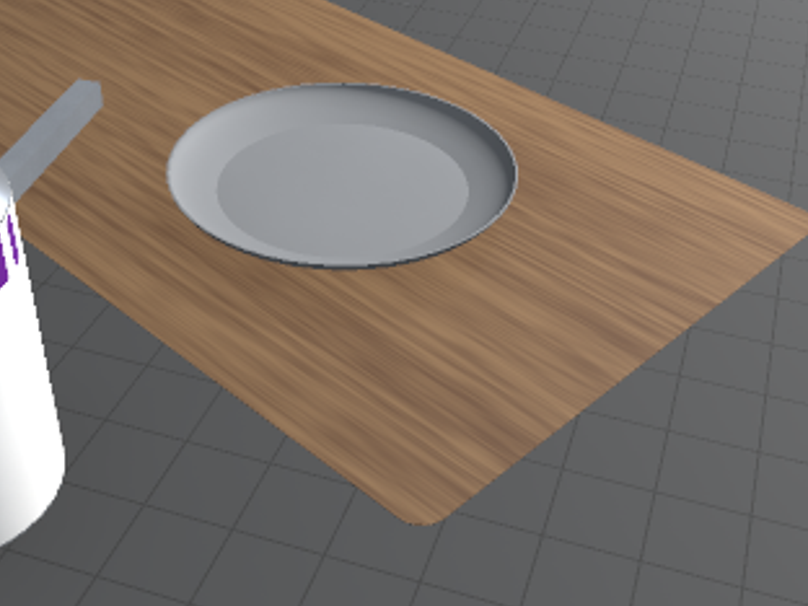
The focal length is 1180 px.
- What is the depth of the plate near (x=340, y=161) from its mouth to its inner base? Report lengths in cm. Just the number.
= 1.1
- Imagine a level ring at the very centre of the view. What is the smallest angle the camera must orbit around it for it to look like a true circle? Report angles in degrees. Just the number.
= 53
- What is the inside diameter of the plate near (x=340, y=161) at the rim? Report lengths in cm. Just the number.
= 14.9
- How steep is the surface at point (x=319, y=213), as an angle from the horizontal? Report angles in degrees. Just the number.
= 0
